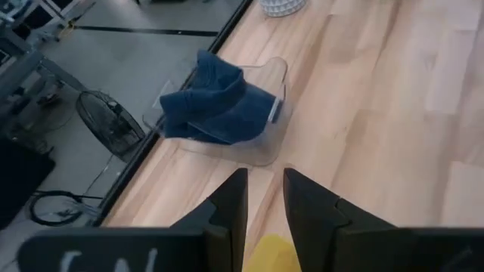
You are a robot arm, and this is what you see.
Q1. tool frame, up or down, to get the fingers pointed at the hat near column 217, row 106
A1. down

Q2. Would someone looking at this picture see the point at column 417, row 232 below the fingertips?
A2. yes

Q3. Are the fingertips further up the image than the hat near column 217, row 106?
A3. no

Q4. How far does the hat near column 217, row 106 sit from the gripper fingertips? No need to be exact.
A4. ~30 centimeters

